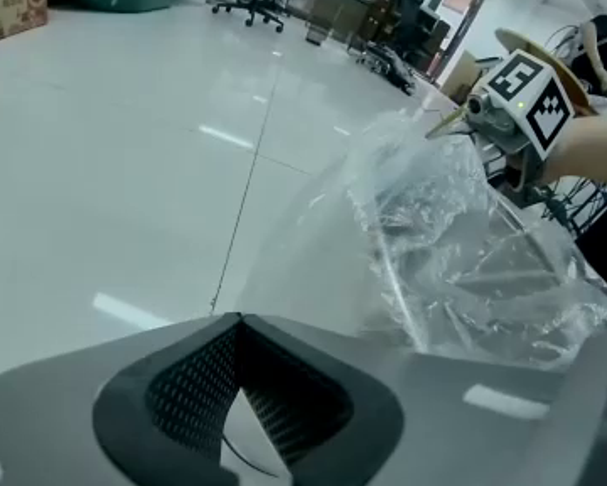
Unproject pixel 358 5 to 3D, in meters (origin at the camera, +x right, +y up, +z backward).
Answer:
(1.045, 3.413, -2.878)

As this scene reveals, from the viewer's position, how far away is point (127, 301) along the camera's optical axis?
0.957ft

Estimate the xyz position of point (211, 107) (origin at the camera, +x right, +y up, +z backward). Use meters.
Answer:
(-0.260, 0.400, -0.644)

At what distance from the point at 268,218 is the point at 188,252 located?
0.180 m

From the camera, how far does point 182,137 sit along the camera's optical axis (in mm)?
516

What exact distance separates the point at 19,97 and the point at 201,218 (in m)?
0.620

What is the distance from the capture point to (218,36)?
1.162m

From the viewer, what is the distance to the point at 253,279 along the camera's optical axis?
15.93 inches

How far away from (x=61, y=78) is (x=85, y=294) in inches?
27.28

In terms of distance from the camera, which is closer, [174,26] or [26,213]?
[26,213]

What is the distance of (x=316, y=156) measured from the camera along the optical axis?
72.5 centimetres

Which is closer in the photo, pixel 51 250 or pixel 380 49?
pixel 51 250

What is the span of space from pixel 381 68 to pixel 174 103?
8.749 ft

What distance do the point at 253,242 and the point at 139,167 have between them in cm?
27.1

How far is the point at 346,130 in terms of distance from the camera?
0.952 m

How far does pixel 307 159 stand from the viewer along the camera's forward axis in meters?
0.695

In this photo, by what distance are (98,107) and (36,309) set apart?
0.516 meters

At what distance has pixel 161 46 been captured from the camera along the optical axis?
0.778 meters

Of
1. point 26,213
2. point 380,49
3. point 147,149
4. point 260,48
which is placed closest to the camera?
point 26,213

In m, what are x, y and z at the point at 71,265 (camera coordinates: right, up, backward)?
(-0.317, -0.047, -0.267)

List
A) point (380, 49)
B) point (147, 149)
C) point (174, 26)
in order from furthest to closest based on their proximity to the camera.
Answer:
point (380, 49)
point (174, 26)
point (147, 149)

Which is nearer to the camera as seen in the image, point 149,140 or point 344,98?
point 149,140

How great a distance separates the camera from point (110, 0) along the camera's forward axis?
2.604 feet
